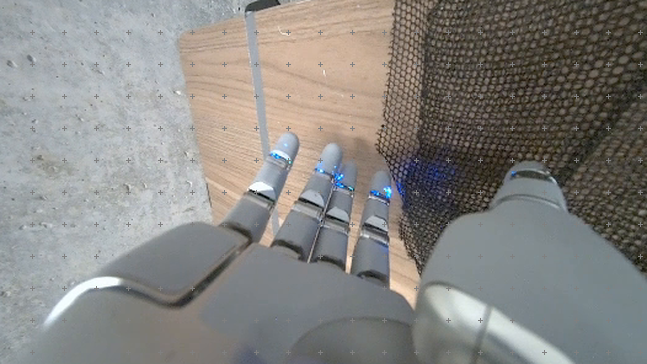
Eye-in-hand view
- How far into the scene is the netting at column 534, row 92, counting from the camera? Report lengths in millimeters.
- The netting at column 534, row 92 sits about 134 millimeters away.
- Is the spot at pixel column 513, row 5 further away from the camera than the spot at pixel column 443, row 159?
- no
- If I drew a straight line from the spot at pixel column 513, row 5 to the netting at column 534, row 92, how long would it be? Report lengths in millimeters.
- Straight line: 41 millimeters.
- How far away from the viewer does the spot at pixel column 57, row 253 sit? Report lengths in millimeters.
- Around 418 millimeters.
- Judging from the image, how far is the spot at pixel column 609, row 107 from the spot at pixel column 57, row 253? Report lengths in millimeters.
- Best guess: 607 millimeters.
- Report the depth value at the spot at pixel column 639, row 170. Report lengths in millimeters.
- I'd estimate 111 millimeters.
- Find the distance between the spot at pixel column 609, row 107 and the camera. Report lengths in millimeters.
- It's roughly 115 millimeters from the lens.
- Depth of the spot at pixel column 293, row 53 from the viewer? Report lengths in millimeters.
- Its depth is about 265 millimeters.
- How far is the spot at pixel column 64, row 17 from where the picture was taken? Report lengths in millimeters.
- Approximately 379 millimeters.
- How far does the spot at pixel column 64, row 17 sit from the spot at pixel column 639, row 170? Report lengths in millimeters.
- Around 563 millimeters.
